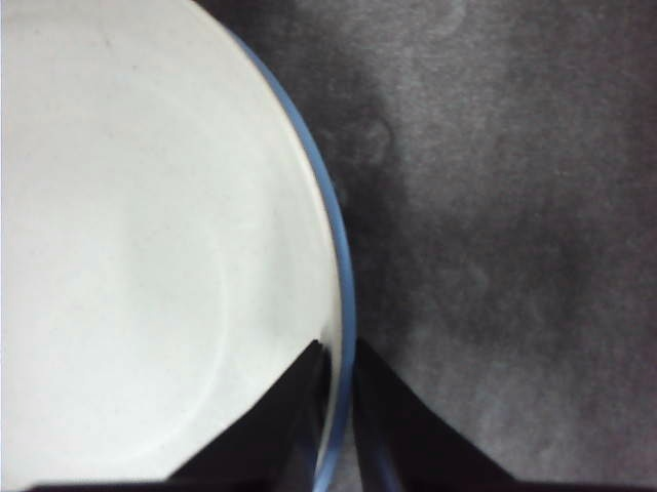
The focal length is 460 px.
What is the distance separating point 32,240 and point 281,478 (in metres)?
0.150

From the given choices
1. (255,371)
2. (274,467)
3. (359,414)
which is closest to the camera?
(274,467)

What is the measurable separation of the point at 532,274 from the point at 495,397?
3.6 centimetres

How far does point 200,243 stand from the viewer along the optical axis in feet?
0.510

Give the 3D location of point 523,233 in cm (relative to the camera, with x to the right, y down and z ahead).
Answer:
(5.2, -0.3, 13.0)

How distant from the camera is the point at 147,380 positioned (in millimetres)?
160

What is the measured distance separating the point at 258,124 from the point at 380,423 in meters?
0.096

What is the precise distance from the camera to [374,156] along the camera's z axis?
14.2 centimetres

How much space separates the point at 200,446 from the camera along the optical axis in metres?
0.152

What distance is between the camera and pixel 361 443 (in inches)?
4.19

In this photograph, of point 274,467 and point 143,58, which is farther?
point 143,58

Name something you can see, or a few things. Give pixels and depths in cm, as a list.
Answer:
- white plate (145, 257): 16.1 cm
- desk (513, 205): 13.1 cm
- blue plate (341, 278): 11.9 cm

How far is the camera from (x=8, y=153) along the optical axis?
17.3cm

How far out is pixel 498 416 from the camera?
0.130m

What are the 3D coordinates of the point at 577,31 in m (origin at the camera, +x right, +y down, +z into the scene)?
(0.066, -0.059, 0.128)

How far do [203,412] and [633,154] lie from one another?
5.85 inches

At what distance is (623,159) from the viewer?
0.124 meters
